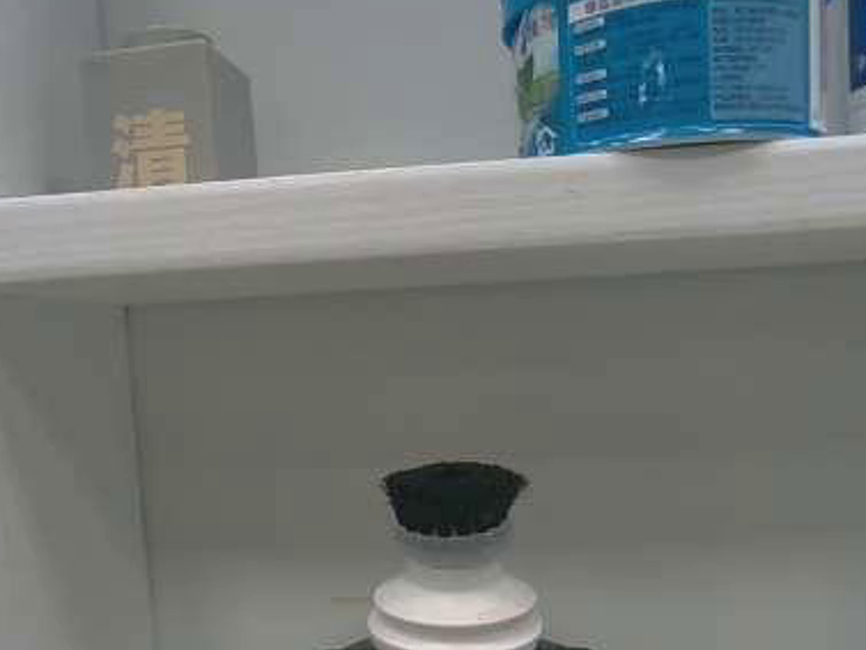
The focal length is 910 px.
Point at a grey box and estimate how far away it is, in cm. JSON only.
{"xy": [171, 113], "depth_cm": 21.1}
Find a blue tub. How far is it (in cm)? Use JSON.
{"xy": [667, 24], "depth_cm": 16.7}
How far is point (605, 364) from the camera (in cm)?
27.2
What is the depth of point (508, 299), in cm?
27.2
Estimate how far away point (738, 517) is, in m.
0.273
